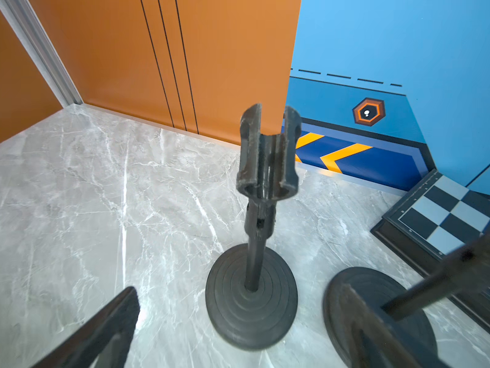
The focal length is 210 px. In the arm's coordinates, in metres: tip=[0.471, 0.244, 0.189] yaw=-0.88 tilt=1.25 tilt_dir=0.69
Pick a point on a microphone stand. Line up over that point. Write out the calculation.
Microphone stand: at (255, 230)
Where the gripper would land: (242, 356)
Error right in the image: about 0.011 m
Error up in the image: about 0.054 m
Image right, in the arm's axes = (cos(yaw), sin(yaw)) = (cos(-0.88), sin(-0.88)) = (0.637, -0.771)
Image up, in the arm's axes = (-sin(yaw), cos(yaw)) = (0.771, 0.637)
Move = error right * image right + error up * image up = 0.011 * (0.637, -0.771) + 0.054 * (0.771, 0.637) = (0.049, 0.026) m
New position = tip + move = (0.471, 0.244) + (0.049, 0.026) = (0.520, 0.270) m
Distance to move = sqrt(0.049^2 + 0.026^2) = 0.055 m
Lined up already (within 0.02 m)? 0.055 >= 0.02, so no
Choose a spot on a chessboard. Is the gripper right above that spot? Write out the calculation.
Chessboard: at (449, 216)
Where the gripper would land: (242, 356)
Error right in the image: about 0.289 m
Error up in the image: about 0.139 m
Image right, in the arm's axes = (cos(yaw), sin(yaw)) = (cos(-0.88), sin(-0.88)) = (0.637, -0.771)
Image up, in the arm's axes = (-sin(yaw), cos(yaw)) = (0.771, 0.637)
Move = error right * image right + error up * image up = 0.289 * (0.637, -0.771) + 0.139 * (0.771, 0.637) = (0.291, -0.134) m
New position = tip + move = (0.471, 0.244) + (0.291, -0.134) = (0.762, 0.110) m
Distance to move = sqrt(0.291^2 + (-0.134)^2) = 0.320 m
Lined up (within 0.02 m)? 0.320 >= 0.02, so no
